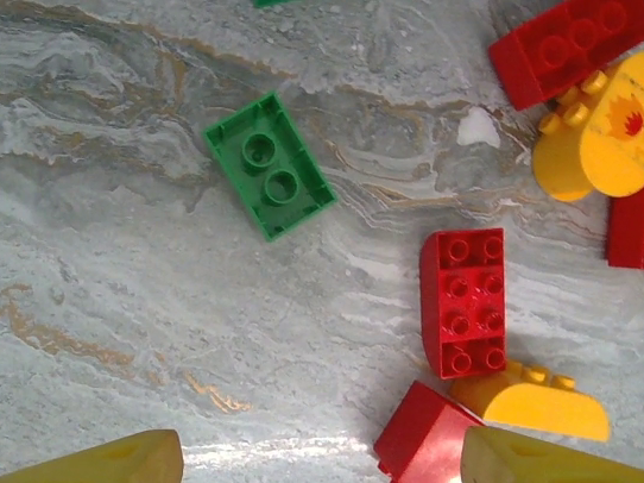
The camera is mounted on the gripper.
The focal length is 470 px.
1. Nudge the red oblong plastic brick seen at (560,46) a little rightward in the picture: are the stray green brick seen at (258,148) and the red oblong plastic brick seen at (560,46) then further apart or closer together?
further apart
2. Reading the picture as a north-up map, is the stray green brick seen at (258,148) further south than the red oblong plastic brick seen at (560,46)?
yes
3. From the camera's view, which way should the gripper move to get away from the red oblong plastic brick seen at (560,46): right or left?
left
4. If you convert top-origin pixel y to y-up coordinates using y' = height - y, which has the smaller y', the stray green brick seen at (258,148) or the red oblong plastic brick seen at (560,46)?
the stray green brick
